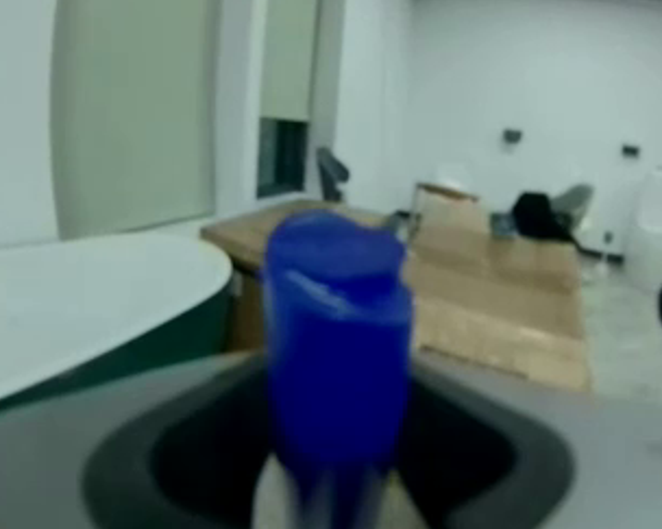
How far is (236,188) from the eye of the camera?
4.796ft

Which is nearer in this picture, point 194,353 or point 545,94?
point 194,353

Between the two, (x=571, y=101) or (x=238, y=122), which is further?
(x=571, y=101)

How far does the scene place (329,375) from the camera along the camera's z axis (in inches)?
2.87

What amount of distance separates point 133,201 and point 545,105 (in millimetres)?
3109

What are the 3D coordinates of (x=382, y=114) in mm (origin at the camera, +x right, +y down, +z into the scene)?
(432, -1222, 2484)

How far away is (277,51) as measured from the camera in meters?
1.553

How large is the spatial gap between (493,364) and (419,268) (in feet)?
1.250

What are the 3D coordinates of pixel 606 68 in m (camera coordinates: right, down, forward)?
(2.363, -1.513, 1.969)

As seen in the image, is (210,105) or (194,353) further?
(210,105)

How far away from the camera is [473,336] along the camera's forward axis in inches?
31.67

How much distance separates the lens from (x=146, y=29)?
93.6cm

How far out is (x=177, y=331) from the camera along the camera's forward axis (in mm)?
660

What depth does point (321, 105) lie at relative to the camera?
1.957 meters

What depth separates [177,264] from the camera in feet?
2.881

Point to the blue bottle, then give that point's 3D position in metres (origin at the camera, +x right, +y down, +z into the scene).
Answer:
(336, 353), at (0.001, 0.019, 0.071)

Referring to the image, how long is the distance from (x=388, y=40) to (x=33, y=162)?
99.72 inches

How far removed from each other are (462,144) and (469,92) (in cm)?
49.1
